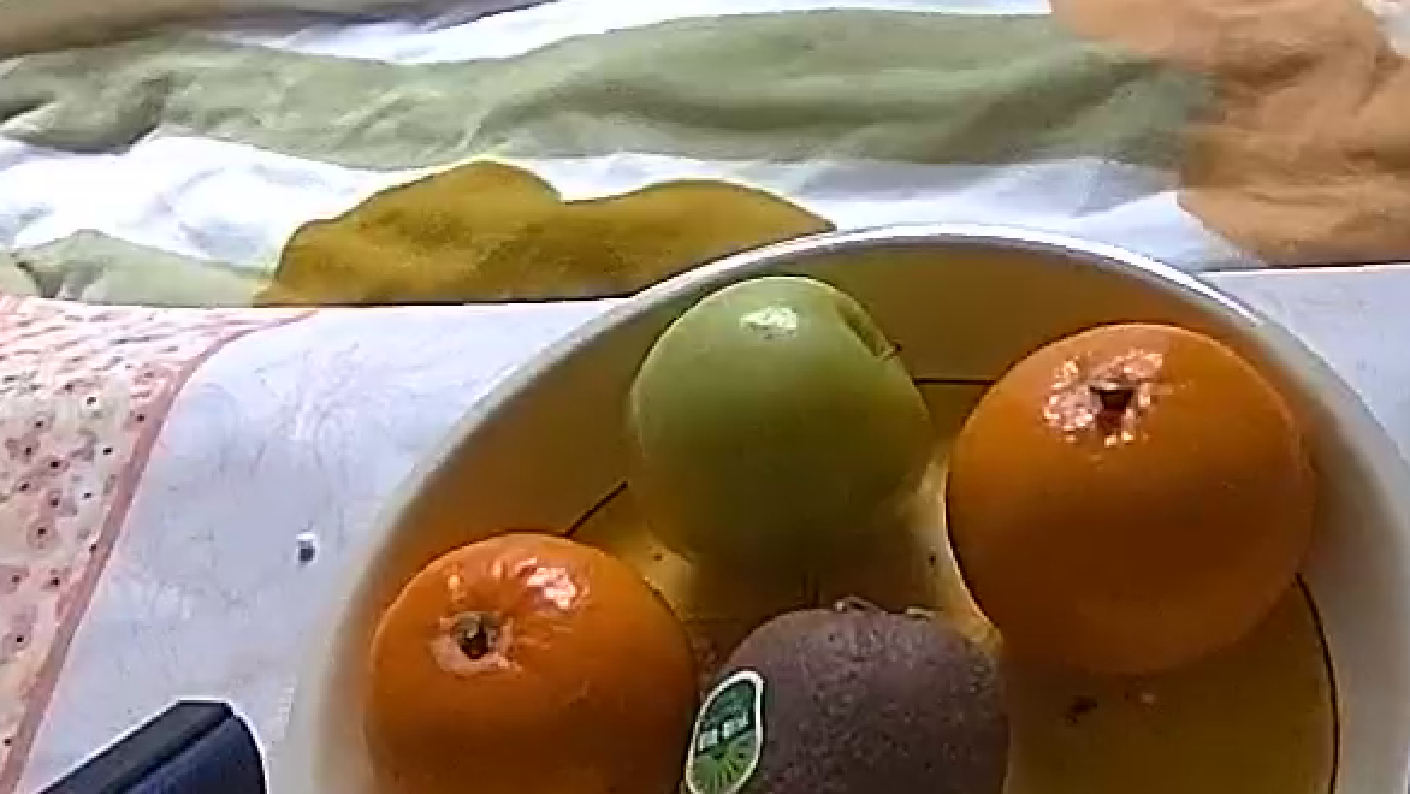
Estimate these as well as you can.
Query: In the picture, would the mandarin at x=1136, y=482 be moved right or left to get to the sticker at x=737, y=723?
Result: left
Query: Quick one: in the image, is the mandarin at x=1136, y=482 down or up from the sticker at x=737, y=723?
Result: up
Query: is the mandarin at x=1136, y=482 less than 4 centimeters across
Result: Nope.
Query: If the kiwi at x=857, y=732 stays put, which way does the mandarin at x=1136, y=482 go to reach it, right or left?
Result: left
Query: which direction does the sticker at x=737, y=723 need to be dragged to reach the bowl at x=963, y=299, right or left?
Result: right
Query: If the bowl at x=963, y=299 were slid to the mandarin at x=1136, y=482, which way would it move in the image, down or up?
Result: down
